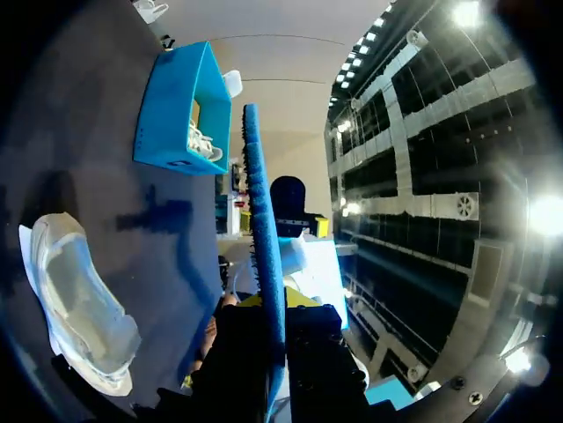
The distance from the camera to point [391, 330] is 3.9 m.
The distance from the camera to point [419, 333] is 2.9 m.
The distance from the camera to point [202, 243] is 0.8 m.
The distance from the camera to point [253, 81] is 1.9 m.
